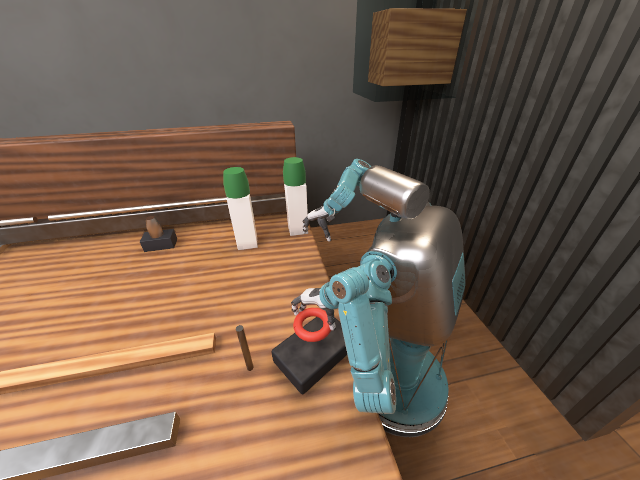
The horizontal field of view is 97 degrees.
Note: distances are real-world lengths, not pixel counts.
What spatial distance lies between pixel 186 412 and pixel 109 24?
5.974ft

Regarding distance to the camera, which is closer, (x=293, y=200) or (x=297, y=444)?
(x=297, y=444)

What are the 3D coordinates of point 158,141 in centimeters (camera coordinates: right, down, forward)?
(-75.0, -45.8, 130.6)

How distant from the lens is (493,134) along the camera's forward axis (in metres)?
1.287

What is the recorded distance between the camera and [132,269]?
1189mm

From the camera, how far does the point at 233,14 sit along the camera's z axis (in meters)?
1.494

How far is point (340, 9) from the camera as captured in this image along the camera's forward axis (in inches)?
62.26

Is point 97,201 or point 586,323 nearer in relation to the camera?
point 586,323

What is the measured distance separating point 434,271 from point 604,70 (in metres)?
0.803

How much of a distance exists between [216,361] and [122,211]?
0.945 m

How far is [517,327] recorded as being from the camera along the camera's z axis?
1.315 m

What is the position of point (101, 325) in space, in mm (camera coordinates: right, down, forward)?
(-739, 289, 952)

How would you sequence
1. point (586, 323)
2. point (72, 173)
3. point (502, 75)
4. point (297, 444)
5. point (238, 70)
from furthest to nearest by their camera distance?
point (238, 70) > point (72, 173) > point (502, 75) > point (586, 323) > point (297, 444)

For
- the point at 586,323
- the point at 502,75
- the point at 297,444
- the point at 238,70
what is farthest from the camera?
the point at 238,70

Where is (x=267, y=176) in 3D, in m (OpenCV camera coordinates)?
(-0.282, -0.342, 1.513)

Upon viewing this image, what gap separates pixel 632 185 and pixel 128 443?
1497mm

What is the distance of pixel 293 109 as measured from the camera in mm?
1818

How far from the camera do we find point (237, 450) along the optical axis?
0.654 m

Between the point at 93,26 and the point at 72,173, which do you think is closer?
the point at 72,173

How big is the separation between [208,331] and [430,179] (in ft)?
5.099

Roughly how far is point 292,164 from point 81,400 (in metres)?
1.010

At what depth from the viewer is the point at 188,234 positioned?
4.606 ft

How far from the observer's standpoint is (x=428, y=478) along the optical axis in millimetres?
1268
